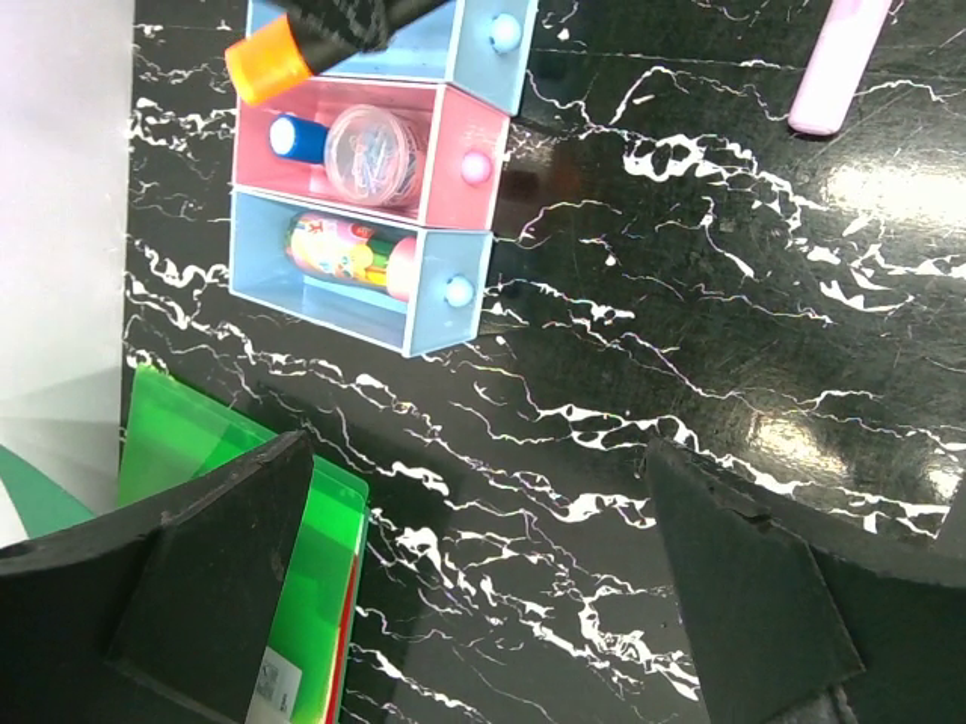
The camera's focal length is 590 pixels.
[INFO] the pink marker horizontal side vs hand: right
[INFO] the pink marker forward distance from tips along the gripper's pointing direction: 209mm
